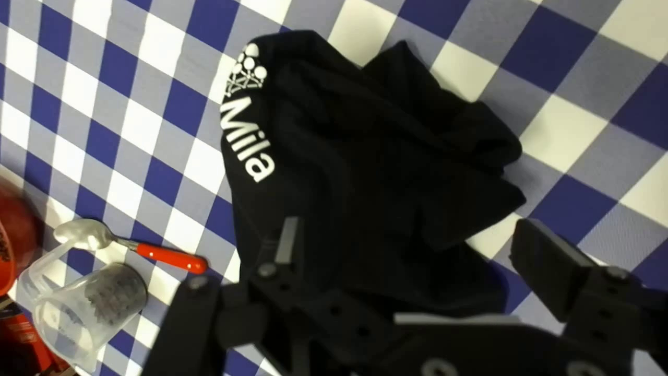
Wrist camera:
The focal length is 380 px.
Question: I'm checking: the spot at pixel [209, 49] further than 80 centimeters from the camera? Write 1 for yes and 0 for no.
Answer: 0

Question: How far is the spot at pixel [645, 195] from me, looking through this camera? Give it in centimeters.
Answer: 26.0 centimeters

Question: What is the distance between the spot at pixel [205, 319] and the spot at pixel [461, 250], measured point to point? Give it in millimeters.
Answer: 250 millimeters

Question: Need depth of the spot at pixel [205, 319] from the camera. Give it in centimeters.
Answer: 9.3 centimeters

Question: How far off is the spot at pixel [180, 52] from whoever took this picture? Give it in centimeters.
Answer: 34.0 centimeters

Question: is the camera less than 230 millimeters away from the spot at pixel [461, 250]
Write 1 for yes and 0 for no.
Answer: 0

